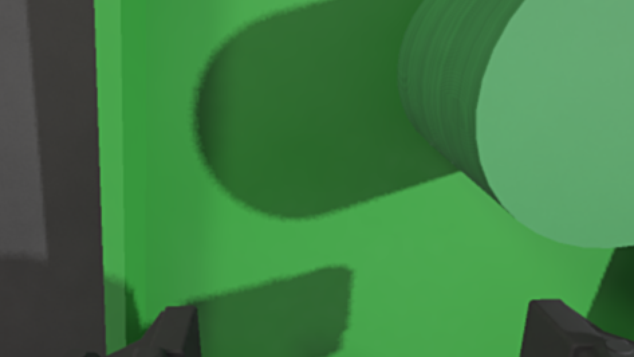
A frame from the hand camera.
(1) how much further forward from the jaw tips to the tray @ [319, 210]
Solution: 5 centimeters.
(2) Find the left/right offset of point [233, 99] relative to the tips of the gripper.
Solution: Left by 3 centimeters.
(3) left or right of the gripper, the cylinder?
Solution: Right.
(4) How far ahead along the tool axis is point [233, 99] from the TCP?
Solution: 5 centimeters.
(5) In this camera frame, is the tray above or below where the gripper is pointing, i.e. should it move up or down?
Solution: Up.
(6) Estimate depth: the cylinder.
Solution: 9 centimeters.
